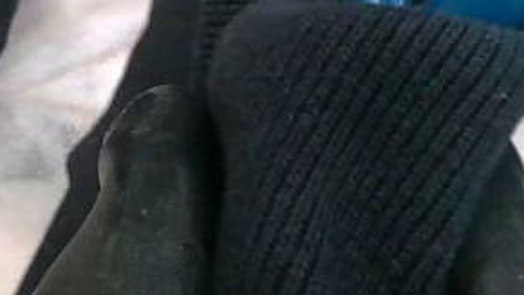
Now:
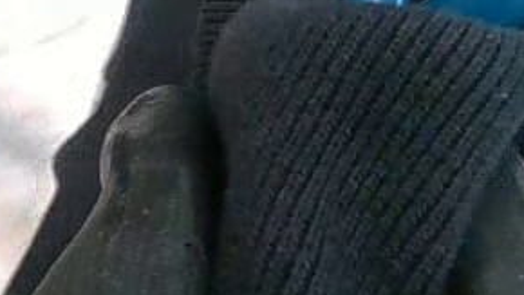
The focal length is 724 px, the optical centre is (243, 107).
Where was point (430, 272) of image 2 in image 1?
on the gripper
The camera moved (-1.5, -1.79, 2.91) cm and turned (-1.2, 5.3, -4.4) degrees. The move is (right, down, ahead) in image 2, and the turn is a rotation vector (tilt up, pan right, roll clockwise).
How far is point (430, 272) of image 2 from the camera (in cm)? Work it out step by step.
Match in image 1: it moves with the camera, so can't triangulate
Depth ~ 5.8 cm
